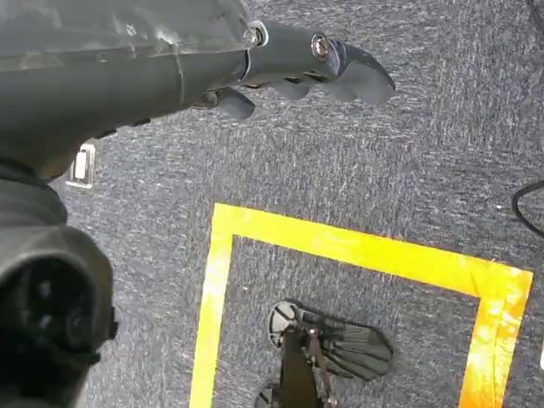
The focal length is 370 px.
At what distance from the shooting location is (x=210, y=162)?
0.775m

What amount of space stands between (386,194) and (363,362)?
28.7 centimetres

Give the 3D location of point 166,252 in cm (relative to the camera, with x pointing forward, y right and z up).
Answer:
(86.0, -24.1, -11.2)

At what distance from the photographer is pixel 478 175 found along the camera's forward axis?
1.678 ft

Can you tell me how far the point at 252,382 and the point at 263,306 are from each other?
0.171m

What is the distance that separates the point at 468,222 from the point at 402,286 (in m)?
0.146

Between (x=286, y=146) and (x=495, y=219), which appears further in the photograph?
(x=286, y=146)

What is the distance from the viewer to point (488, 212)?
1.663ft

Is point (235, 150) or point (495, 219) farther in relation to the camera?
point (235, 150)

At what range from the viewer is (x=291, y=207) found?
67.7 centimetres

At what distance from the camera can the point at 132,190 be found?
90.6 centimetres

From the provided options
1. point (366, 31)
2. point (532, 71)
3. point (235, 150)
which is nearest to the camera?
point (532, 71)

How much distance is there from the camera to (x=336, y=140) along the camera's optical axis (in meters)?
0.623

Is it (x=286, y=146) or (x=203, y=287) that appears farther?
(x=203, y=287)

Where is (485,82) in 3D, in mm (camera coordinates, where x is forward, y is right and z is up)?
(503, 311, 177)

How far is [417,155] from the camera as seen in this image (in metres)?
0.554

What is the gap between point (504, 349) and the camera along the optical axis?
0.501 metres

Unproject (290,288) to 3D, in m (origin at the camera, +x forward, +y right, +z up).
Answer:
(0.690, 0.036, -0.160)

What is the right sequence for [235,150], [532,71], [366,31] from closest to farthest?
[532,71], [366,31], [235,150]

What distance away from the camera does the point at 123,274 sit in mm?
942

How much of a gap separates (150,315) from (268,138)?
53.0 centimetres

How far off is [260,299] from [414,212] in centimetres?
34.7

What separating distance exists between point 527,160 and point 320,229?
13.26 inches
